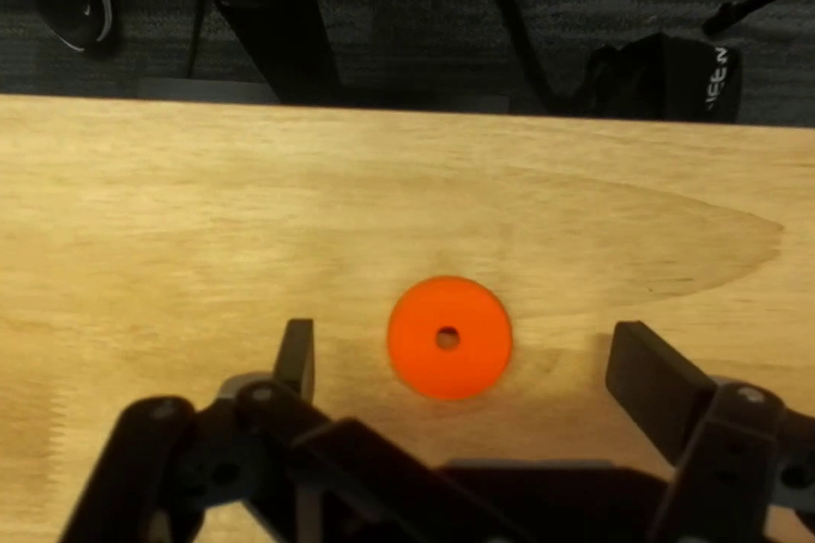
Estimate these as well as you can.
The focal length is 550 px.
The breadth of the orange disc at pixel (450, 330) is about 3.7 centimetres.
